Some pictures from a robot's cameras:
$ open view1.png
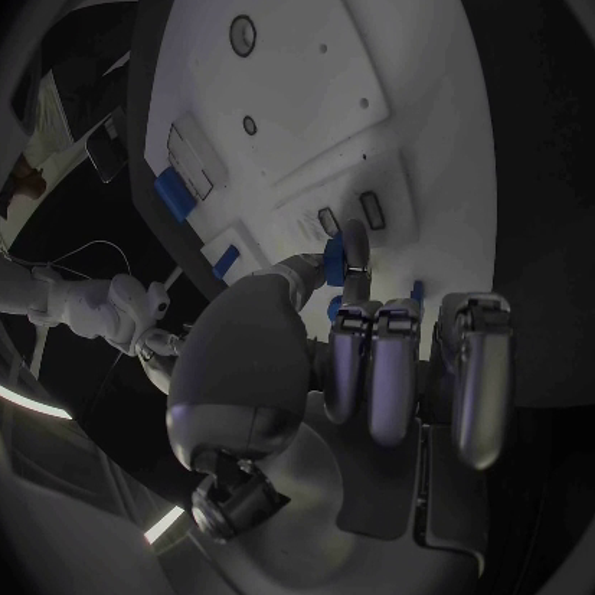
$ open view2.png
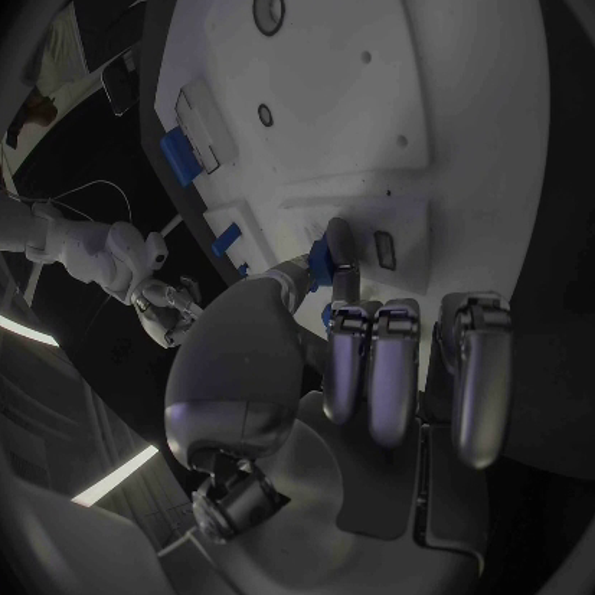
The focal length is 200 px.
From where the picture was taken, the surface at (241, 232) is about 232 millimeters away.
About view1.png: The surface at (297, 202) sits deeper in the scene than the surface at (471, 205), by 66 millimeters.
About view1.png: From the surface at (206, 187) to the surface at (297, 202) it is 101 millimeters.
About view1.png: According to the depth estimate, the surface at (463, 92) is 49 millimeters from the camera.
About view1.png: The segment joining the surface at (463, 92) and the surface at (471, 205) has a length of 53 millimeters.
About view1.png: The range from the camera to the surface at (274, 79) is 88 millimeters.
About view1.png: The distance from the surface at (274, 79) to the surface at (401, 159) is 84 millimeters.
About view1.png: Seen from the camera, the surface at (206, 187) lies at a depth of 175 millimeters.
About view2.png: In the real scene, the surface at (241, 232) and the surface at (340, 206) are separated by 155 millimeters, point to point.
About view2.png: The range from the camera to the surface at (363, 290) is 161 millimeters.
